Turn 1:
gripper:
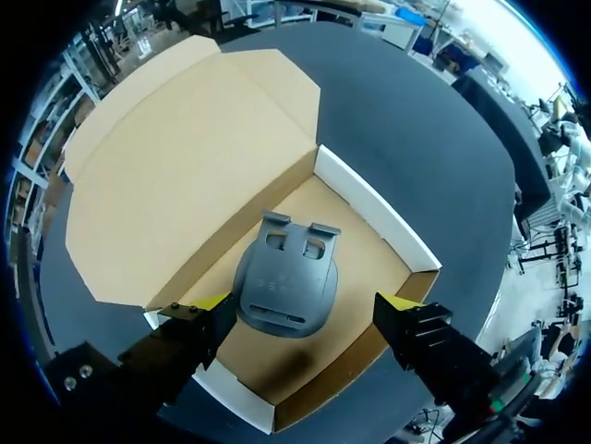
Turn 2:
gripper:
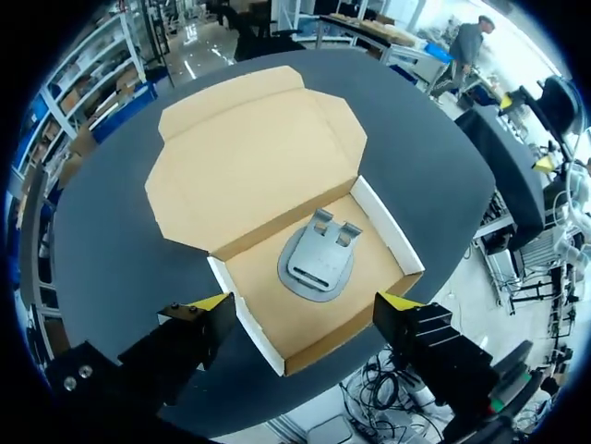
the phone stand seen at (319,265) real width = 8.7 cm.
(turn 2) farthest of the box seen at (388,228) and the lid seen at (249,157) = The box.
